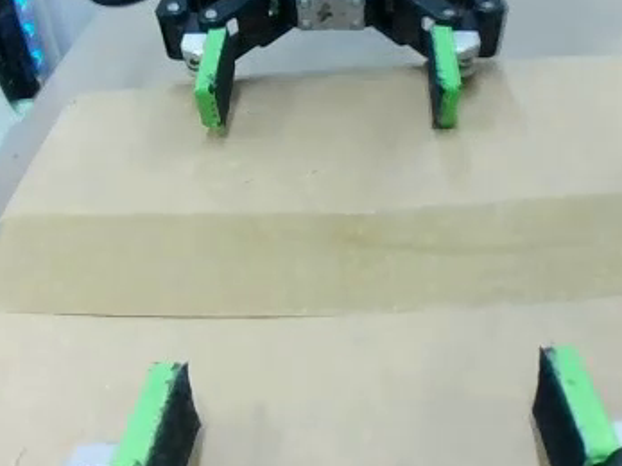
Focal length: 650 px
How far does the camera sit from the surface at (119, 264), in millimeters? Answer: 195 mm.
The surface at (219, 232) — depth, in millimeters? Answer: 202 mm.
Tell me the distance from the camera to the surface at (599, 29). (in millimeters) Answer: 511 mm.
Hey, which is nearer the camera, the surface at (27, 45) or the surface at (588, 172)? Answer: The surface at (588, 172).
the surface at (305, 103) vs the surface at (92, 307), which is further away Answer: The surface at (305, 103).
